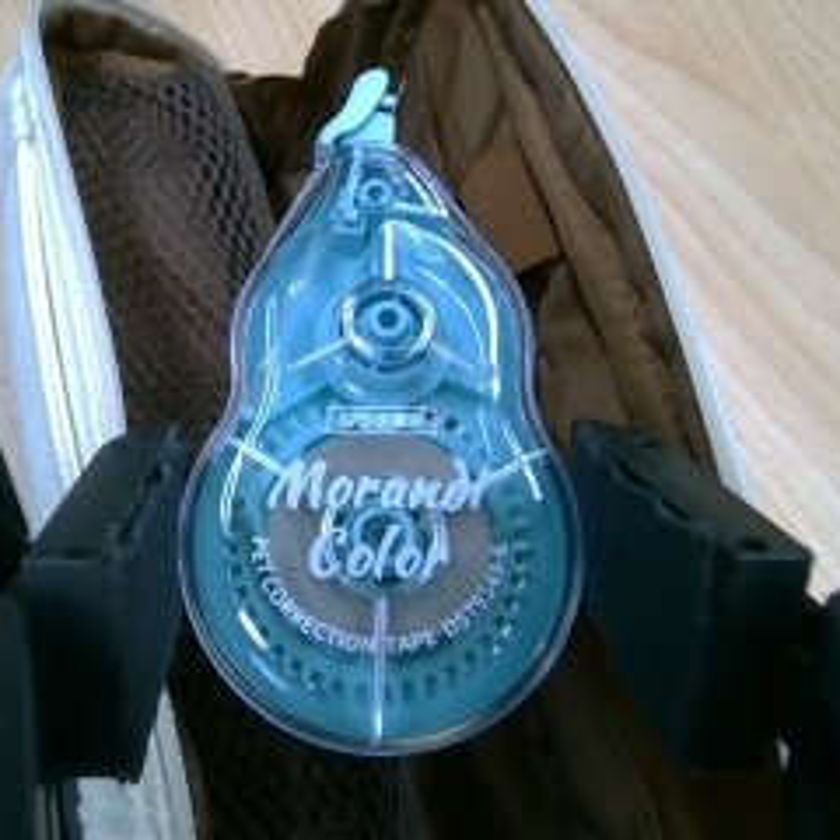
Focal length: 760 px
Q: Splitting the picture with one vertical line so the open brown pouch and the teal correction tape land on different sides, which side gets the open brown pouch: left or right?
A: Left.
Q: For an observer way out past the open brown pouch and the teal correction tape, facing the camera, which would be the foreground object, the open brown pouch or the teal correction tape?
A: The open brown pouch.
Q: Scanning the photo bottom row first and moving up, which gets encountered earlier, the open brown pouch or the teal correction tape?
A: The teal correction tape.
Q: If the teal correction tape were pushed sideways until it fit snugly against the open brown pouch, which way would it travel in the photo, left or right?
A: Left.
